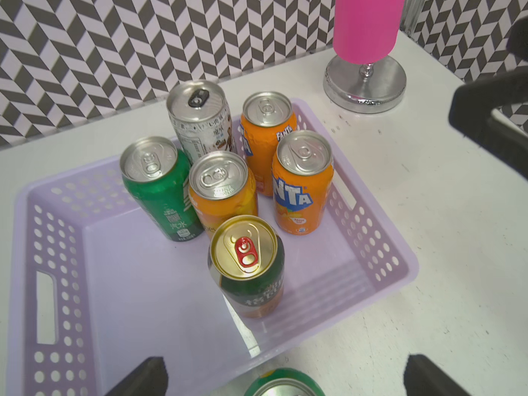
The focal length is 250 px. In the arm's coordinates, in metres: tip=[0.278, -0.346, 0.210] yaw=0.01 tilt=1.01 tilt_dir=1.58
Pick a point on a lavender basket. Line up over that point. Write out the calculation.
Lavender basket: pixel (46, 250)
Where the gripper would land: (273, 371)
Offset right in the picture ~ -0.238 m
Offset up in the picture ~ 0.104 m
Picture right, in the arm's axes = (cos(yaw), sin(yaw)) = (cos(0.01), sin(0.01)) = (1.000, 0.010)
Picture up, in the arm's axes = (-sin(yaw), cos(yaw)) = (-0.010, 1.000)
Move = offset right * picture right + offset up * picture up = -0.238 * (1.000, 0.010) + 0.104 * (-0.010, 1.000) = (-0.239, 0.102) m
Goal = tip + move = (0.278, -0.346) + (-0.239, 0.102) = (0.039, -0.244) m
Distance to move = sqrt((-0.239)**2 + 0.102**2) = 0.260 m
Lined up already (within 0.02 m)? 0.260 >= 0.02, so no
